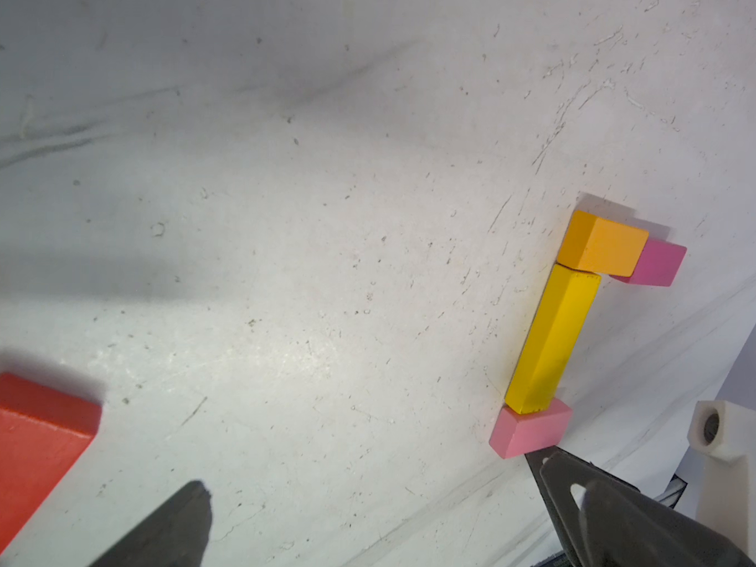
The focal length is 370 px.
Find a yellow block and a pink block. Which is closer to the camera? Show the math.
Yellow block: pixel (569, 292), depth ≈ 21.4 cm
Pink block: pixel (525, 433), depth ≈ 24.7 cm
Depths: 21.4 < 24.7
Closer: yellow block
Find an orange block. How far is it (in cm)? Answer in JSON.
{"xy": [30, 428], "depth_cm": 10.7}
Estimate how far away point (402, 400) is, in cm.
19.9
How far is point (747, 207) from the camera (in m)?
0.329
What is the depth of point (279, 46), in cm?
11.5
